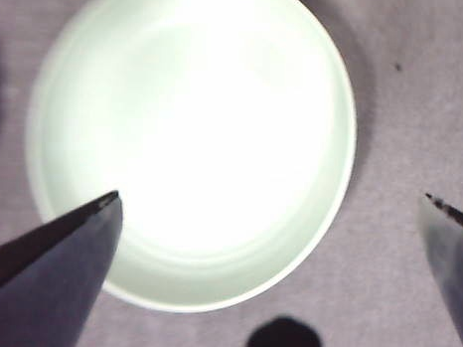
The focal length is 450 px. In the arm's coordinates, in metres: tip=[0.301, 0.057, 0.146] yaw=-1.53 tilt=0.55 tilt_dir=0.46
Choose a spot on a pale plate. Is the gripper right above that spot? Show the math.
Pale plate: pixel (194, 92)
Going straight down, the gripper lands at: (329, 189)
Gap right in the picture ≈ -0.088 m
Gap up in the picture ≈ 0.060 m
Picture right, in the arm's axes = (cos(yaw), sin(yaw)) = (cos(-1.53), sin(-1.53)) = (0.041, -0.999)
Picture up, in the arm's axes = (-sin(yaw), cos(yaw)) = (0.999, 0.041)
Move = gap right × picture right + gap up × picture up = -0.088 × (0.041, -0.999) + 0.060 × (0.999, 0.041) = (0.056, 0.090) m
Target = tip + move = (0.301, 0.057) + (0.056, 0.090) = (0.357, 0.147) m
Length of the move = √(0.056² + 0.090²) = 0.106 m
Lined up (within 0.02 m)? 0.106 ≥ 0.02, so no
